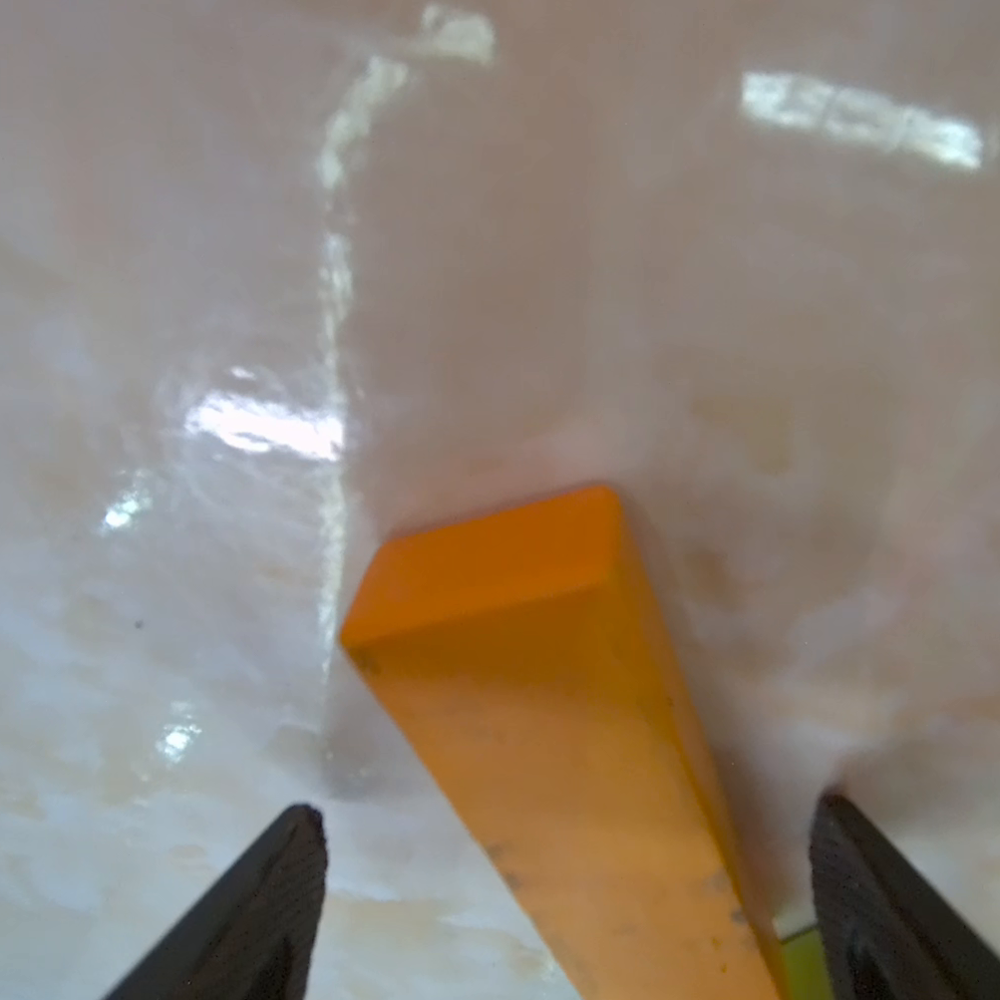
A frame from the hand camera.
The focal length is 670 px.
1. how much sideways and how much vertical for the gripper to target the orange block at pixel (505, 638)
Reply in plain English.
For a straight-on approach to the orange block at pixel (505, 638), shift the end effector 0.005m to the left and 0.047m up.
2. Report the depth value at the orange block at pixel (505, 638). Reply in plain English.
In camera coordinates, the orange block at pixel (505, 638) has a depth of 0.062m.
